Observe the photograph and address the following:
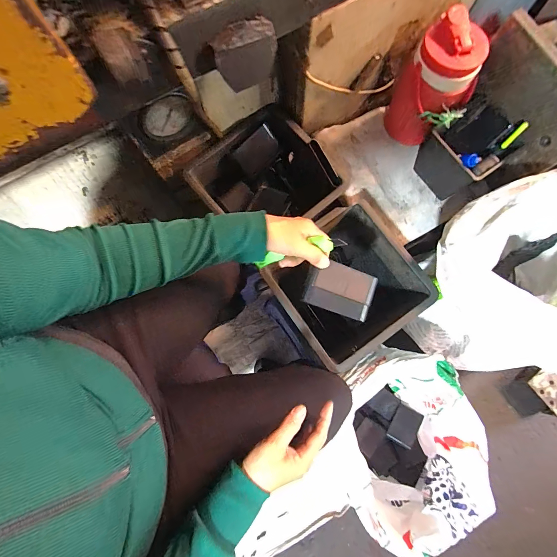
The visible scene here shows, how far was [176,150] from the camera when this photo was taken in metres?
0.629

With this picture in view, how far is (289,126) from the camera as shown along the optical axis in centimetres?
64.1

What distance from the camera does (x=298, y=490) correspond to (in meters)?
0.976

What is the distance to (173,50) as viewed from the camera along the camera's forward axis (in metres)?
0.351

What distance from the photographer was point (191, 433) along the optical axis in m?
0.453

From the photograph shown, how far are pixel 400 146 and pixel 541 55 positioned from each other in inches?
10.12

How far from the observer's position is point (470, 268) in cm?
54.6

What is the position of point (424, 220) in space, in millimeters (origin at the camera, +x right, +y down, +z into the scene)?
(321, -127, 654)

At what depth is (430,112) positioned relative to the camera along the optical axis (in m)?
0.569

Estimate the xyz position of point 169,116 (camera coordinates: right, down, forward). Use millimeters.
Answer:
(-197, -292, 536)

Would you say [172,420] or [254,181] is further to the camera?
[254,181]

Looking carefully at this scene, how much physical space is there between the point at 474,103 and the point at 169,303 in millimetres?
699

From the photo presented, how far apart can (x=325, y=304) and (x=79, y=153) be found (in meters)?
0.717

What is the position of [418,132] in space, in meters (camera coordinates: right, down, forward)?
(0.310, -0.324, 0.660)

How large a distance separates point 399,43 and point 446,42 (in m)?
0.114

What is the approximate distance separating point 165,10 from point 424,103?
47.0 centimetres

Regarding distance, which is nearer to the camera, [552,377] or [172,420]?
[172,420]

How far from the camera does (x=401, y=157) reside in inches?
27.02

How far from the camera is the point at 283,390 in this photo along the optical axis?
1.632 feet

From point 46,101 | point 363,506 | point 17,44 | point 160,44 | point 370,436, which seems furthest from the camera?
point 370,436

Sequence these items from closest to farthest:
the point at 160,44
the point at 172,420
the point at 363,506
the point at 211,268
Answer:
the point at 160,44 → the point at 172,420 → the point at 211,268 → the point at 363,506

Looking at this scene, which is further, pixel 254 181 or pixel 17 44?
pixel 254 181

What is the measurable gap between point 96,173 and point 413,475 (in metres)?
1.216
